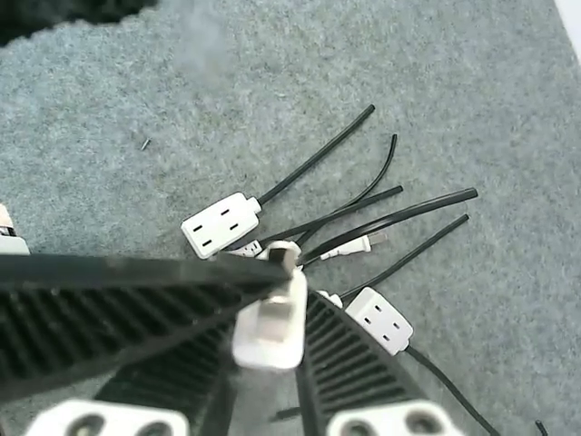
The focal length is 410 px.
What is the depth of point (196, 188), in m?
0.302
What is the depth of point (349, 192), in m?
0.330
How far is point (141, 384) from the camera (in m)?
0.086
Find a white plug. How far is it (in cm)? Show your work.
Pixel: (222, 222)
Opposite edges: (189, 243), (257, 202)
Apparent size = sqrt((257 - 189)^2 + (243 - 202)^2) = 79 px
Actual size: about 5.7 cm
Distance = focal length * actual size / apparent size = 410 * 5.7 / 79 = 29.6 cm
